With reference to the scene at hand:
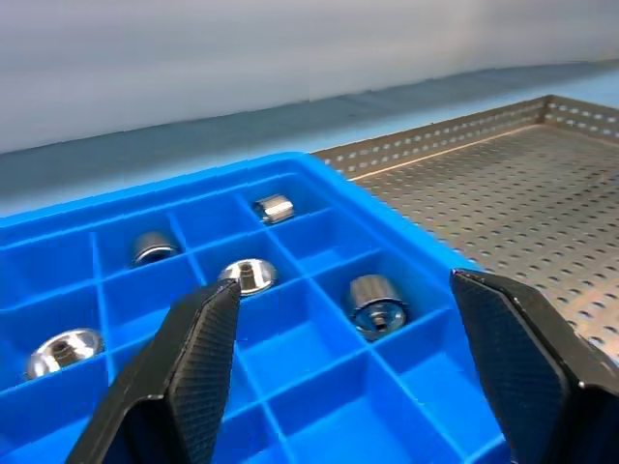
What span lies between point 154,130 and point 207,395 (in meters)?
0.52

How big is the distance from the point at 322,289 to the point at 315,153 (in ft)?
0.60

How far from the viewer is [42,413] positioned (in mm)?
167

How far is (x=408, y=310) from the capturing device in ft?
0.66

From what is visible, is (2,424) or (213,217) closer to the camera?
(2,424)

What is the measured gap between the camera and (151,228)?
0.847 feet

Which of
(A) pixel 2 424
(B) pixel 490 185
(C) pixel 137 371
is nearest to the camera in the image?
(C) pixel 137 371

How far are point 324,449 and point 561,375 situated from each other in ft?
0.43

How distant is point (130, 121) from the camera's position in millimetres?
518

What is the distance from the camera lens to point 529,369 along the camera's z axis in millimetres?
69

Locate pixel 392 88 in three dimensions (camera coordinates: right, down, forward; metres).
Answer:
(0.149, -0.273, 0.691)

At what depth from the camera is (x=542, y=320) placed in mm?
71

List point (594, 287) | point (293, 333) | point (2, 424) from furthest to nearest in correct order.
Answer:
point (594, 287) > point (293, 333) > point (2, 424)

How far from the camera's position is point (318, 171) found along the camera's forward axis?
0.28 m

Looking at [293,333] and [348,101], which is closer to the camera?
[293,333]

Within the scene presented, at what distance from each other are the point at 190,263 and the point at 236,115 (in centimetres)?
41.0

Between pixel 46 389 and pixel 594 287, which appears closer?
pixel 46 389

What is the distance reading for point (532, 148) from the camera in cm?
45.0

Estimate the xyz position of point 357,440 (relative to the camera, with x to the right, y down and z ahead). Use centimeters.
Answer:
(2.1, 9.1, 16.8)

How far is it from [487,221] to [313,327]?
0.19 m

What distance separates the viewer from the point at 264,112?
593 mm

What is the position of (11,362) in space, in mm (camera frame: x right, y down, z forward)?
(-149, 63, 187)

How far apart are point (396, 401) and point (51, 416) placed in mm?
153
